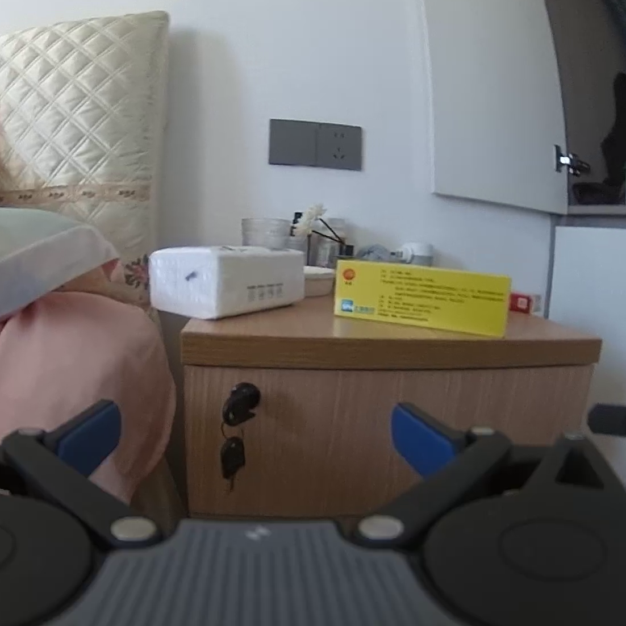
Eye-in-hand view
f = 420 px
Should a centred tool travel towards or away from the right side of the frame to grab the white plastic-wrapped tissue pack?
away from

Which way should the gripper drift, left or right, to steer clear of the white plastic-wrapped tissue pack?
right

